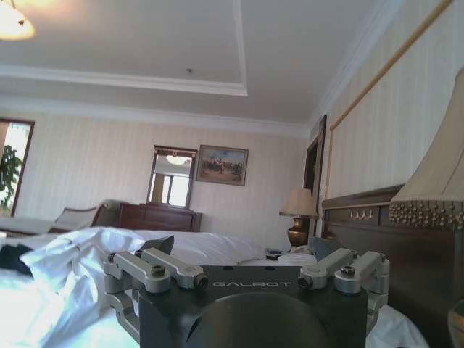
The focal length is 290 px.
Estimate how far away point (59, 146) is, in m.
4.73
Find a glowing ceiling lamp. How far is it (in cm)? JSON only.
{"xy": [15, 25], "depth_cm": 216.6}
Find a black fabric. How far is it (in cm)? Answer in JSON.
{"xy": [11, 257], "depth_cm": 116.8}
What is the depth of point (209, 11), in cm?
231.5
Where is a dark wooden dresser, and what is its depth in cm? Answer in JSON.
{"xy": [142, 217], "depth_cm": 402.2}
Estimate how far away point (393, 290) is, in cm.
121.9
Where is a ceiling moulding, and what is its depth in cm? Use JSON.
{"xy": [18, 104], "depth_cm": 488.1}
